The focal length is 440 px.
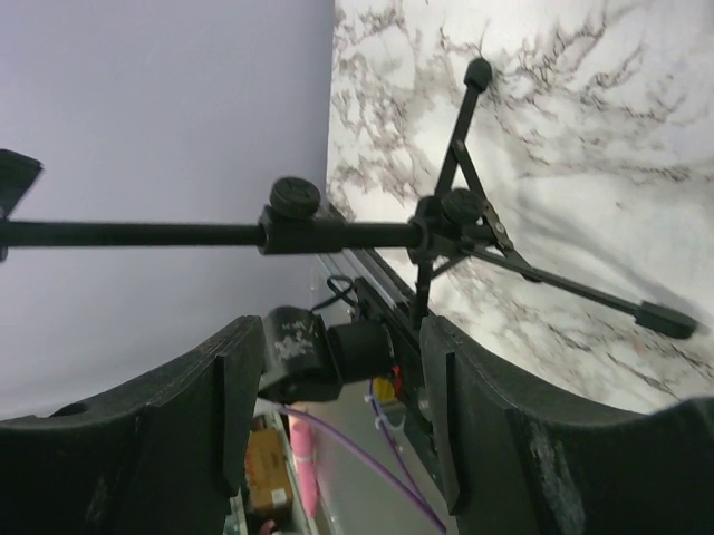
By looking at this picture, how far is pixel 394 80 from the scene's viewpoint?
40.4 cm

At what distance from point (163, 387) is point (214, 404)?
0.048ft

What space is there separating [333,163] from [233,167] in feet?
0.464

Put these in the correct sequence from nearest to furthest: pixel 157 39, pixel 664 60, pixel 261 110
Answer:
pixel 664 60
pixel 157 39
pixel 261 110

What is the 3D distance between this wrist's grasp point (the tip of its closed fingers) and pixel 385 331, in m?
0.306

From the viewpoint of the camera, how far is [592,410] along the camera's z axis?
6.7cm

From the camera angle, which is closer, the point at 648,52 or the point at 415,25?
the point at 648,52

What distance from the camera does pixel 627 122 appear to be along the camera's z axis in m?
0.202

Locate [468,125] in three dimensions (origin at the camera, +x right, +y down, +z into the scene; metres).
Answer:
(0.065, -0.087, 0.264)

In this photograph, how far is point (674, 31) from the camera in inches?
7.06

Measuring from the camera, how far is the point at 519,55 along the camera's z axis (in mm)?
259

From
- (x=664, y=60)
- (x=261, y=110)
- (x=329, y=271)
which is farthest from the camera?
(x=329, y=271)

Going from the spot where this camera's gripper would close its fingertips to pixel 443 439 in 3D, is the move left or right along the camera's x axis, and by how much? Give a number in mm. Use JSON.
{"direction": "right", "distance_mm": 28}

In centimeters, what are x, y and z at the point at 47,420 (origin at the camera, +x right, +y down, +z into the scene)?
(-4.0, 1.9, 5.5)

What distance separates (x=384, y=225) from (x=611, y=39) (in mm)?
138

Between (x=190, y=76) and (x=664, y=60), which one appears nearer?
(x=664, y=60)

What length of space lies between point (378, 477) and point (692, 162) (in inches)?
19.89

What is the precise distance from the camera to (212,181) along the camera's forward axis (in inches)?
23.82

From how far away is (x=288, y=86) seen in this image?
1.906 ft

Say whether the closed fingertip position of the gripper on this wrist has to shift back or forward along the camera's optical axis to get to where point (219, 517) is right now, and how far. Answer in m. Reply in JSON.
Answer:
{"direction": "back", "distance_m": 0.049}

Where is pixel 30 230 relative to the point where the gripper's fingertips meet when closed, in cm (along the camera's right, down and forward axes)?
(-11.8, -3.5, 1.4)

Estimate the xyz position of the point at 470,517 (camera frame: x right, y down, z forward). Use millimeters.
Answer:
(22, 50, 88)

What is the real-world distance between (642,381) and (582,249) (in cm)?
7.2

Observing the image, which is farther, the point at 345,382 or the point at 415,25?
the point at 345,382

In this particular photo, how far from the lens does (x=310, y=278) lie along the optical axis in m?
0.742

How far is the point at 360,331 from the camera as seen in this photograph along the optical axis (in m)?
0.443
